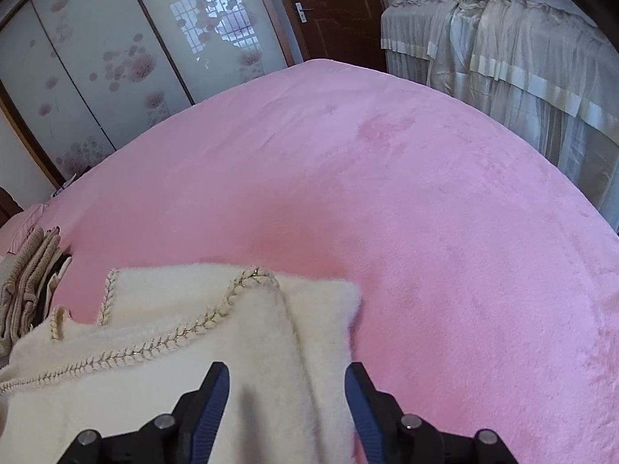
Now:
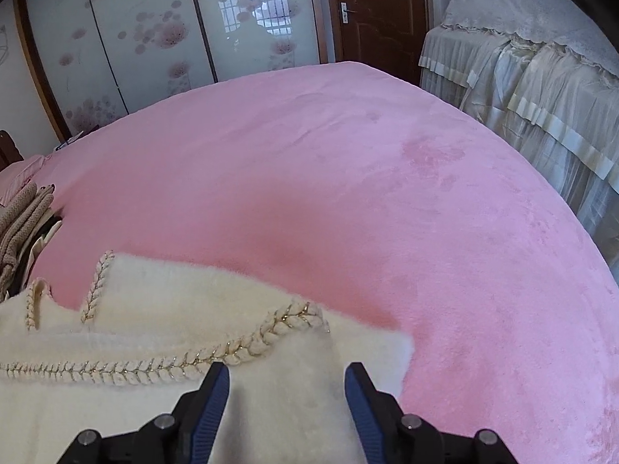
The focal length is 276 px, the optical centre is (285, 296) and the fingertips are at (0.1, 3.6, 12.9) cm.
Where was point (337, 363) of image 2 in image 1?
[288, 311]
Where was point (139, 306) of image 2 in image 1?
[143, 305]
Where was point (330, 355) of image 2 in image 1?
[282, 305]
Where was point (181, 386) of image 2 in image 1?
[175, 356]
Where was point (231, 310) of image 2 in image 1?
[213, 291]
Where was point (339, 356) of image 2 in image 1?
[291, 307]
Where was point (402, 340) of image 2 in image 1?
[347, 285]
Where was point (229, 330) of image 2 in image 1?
[208, 303]
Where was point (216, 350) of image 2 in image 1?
[198, 320]
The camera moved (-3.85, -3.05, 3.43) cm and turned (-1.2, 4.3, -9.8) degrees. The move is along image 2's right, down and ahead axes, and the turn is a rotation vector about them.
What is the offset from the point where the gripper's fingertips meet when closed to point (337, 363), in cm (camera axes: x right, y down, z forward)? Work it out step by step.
Same point in image 1: (288, 311)
Lens distortion: small
With the camera's turn undone = (288, 311) rotated by (1.2, -4.3, 9.8) degrees = (265, 304)
Disparity in x = 265 - 337 = -72 px
Pixels from centre = 265 - 285 = -20 px
Depth = (focal length * move right - pixels from centre * move ahead) / disparity = (276 * (-3.85) - (-20) * 3.43) / (-72) = (-1062.6 - (-68.6)) / (-72) = -994 / (-72) = 13.8 cm
Right of the camera ~ 2.7 cm
Down from the camera ~ 3.5 cm
From the fingertips = (right, down, depth) - fingertips = (2.7, 3.5, 13.8) - (0.1, 3.6, 12.9) = (2.6, -0.1, 0.9) cm
Would the fingertips close on that exact spot? maybe
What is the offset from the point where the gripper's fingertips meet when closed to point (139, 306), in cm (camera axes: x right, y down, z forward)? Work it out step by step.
Same point in image 1: (143, 305)
Lens distortion: too large to triangulate
Depth ~ 19.7 cm
Right of the camera ~ -11.6 cm
Down from the camera ~ 0.7 cm
From the fingertips = (right, down, depth) - fingertips = (-11.6, 0.7, 19.7) - (0.1, 3.6, 12.9) = (-11.7, -2.9, 6.8) cm
Would the fingertips close on that exact spot? no
